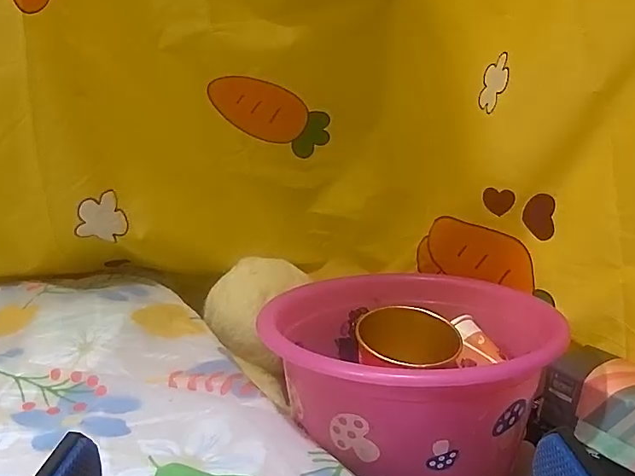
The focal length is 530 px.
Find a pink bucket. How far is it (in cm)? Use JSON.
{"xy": [434, 438], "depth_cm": 32.5}
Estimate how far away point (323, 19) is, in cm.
61.5
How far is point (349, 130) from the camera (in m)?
0.693
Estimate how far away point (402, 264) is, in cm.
69.3
